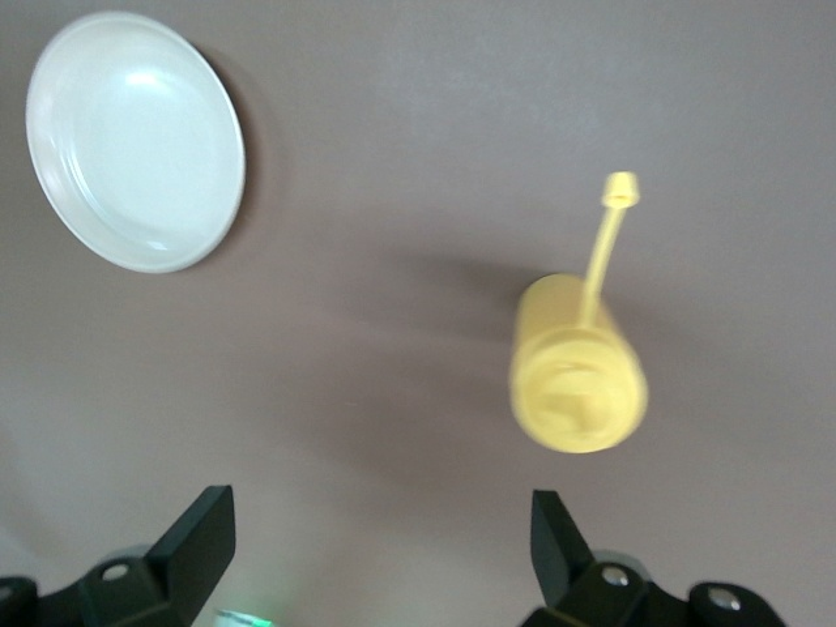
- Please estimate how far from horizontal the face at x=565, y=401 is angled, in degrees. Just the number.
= 12
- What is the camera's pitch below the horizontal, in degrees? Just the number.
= 70
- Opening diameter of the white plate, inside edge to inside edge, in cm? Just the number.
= 18.8
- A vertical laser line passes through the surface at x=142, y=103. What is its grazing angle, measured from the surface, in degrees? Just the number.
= 90
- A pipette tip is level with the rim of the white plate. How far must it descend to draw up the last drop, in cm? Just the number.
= 1.6
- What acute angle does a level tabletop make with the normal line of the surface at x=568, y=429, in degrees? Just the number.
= 71
